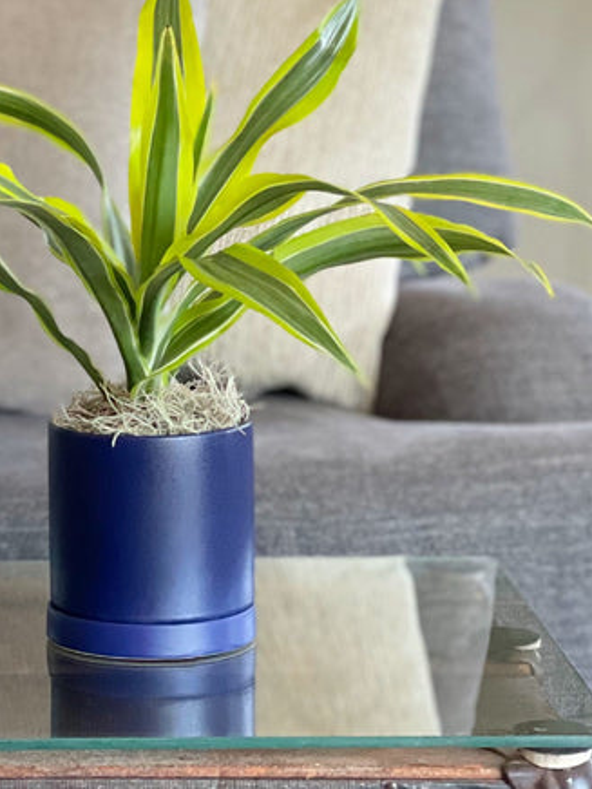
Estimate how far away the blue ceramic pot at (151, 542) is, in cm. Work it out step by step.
Opposite edges: (151, 436), (151, 661)
Actual span ~ 13.8 cm
Span in the image = 661 - 436 = 225 px
Focal length ~ 3580 px
Depth = focal length * actual span / span in the image = 3580 * 13.8 / 225 = 219.6 cm
